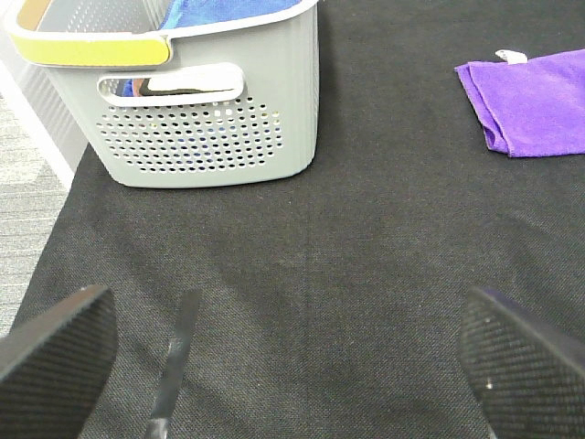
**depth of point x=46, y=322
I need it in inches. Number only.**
3.6

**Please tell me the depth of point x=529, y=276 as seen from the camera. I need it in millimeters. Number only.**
392

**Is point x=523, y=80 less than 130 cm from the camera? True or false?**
true

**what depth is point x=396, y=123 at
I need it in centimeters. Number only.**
53.1

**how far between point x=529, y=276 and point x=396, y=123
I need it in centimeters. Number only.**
22.4

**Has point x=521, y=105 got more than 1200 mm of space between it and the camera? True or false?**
false

